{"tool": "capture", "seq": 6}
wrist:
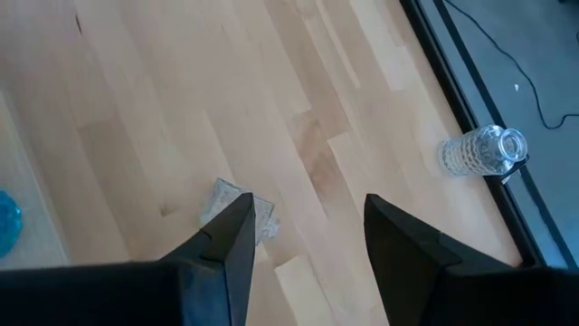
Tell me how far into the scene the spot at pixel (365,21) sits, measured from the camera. About 478 millimeters from the camera.
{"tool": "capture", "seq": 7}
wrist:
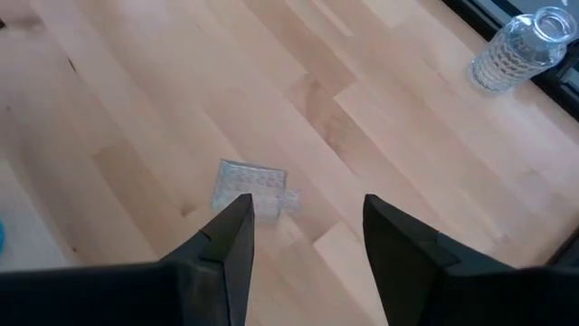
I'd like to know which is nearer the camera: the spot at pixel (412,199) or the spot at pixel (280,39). Looks like the spot at pixel (412,199).
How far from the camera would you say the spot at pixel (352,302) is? It's about 321 millimeters away.
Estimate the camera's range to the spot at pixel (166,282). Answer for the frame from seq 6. The spot at pixel (166,282) sits about 37 millimeters away.
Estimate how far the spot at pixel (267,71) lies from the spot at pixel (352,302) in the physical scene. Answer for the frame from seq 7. My estimate is 299 millimeters.
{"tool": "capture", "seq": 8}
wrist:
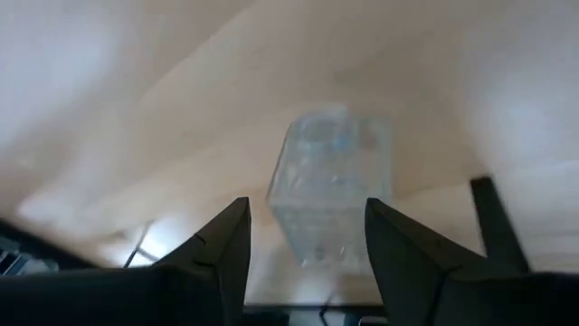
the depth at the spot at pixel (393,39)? That's 121 millimeters.
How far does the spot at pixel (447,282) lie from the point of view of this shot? It's 56 millimeters away.
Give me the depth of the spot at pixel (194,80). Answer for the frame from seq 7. Roughly 386 millimeters.
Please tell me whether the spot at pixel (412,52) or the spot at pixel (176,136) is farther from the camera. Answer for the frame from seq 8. The spot at pixel (176,136) is more distant.
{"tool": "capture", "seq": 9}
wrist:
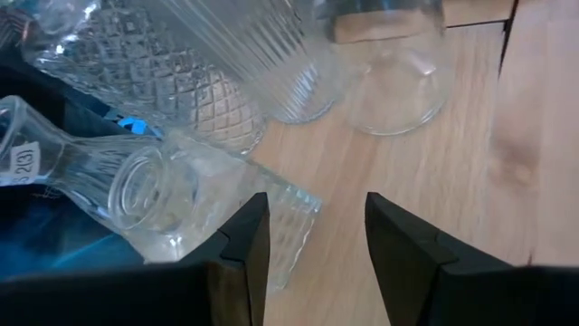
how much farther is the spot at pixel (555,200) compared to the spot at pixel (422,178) Roughly 86 millimeters.
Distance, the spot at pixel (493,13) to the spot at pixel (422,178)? Around 92 millimeters.
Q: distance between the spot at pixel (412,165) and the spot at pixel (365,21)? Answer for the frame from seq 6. Around 244 millimeters.
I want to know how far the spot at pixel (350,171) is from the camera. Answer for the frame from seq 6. 424 millimeters or so.
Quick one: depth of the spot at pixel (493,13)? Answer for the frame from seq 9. 148 millimeters from the camera.
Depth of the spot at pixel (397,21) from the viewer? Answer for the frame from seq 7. Estimated at 425 millimeters.
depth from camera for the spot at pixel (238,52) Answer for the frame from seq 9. Approximately 134 millimeters.
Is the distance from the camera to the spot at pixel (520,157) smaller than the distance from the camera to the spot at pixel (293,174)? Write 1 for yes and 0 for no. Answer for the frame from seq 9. 0
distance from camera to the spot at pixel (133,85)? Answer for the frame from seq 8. The camera is 174 millimeters from the spot at pixel (133,85).
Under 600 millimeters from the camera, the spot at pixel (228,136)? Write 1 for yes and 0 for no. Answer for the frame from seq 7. 1
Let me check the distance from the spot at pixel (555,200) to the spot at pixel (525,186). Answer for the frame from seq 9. About 21 millimeters.
